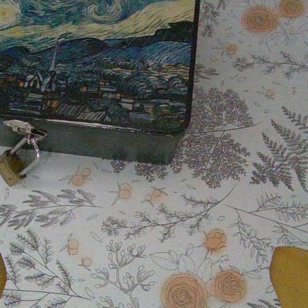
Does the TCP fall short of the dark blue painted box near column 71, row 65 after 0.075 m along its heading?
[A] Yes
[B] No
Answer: [A]
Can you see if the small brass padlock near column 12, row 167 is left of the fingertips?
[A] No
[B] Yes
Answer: [B]
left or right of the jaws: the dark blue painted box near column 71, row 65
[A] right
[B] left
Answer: [B]
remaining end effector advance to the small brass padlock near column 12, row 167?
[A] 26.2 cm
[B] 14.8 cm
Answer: [B]
